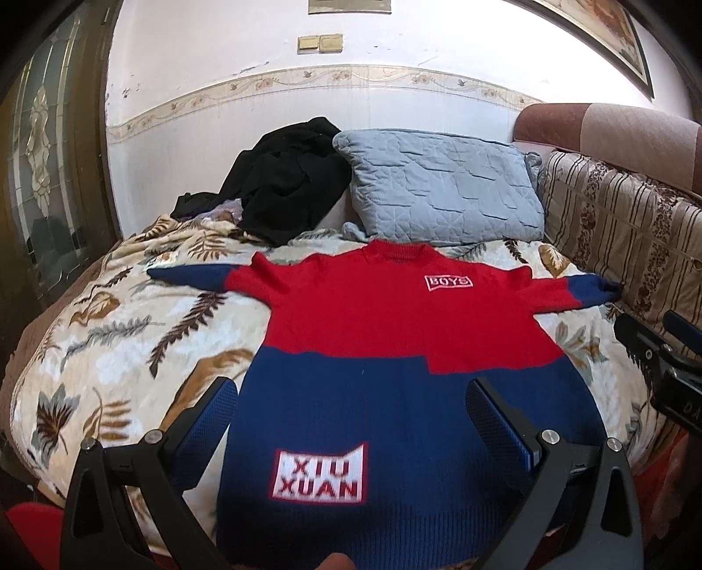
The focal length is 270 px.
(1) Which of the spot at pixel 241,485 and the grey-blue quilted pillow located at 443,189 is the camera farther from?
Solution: The grey-blue quilted pillow located at 443,189
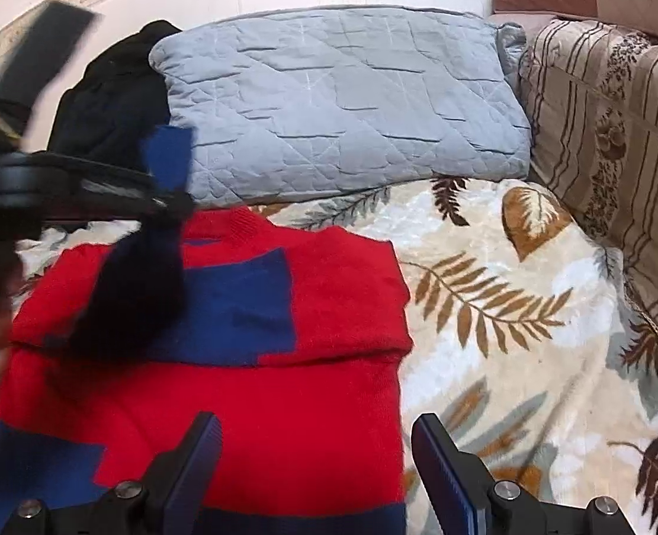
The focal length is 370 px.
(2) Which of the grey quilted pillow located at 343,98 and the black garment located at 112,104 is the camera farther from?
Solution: The black garment
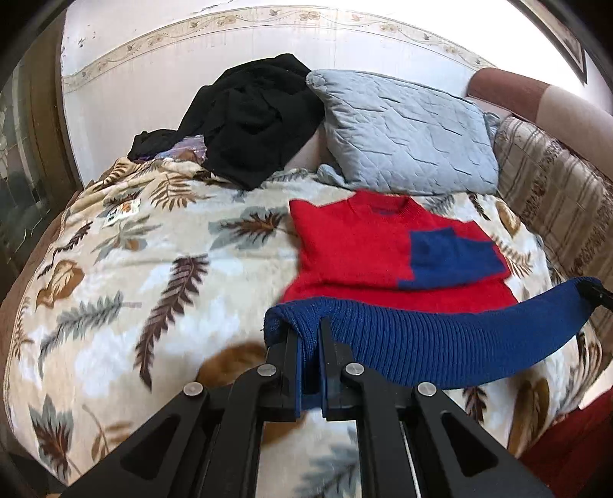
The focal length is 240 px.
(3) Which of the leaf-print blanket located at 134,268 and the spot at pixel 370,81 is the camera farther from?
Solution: The spot at pixel 370,81
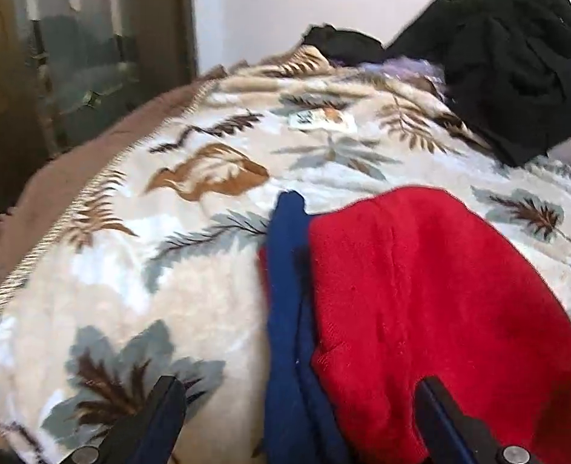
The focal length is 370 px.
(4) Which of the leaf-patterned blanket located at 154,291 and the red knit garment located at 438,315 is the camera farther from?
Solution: The leaf-patterned blanket
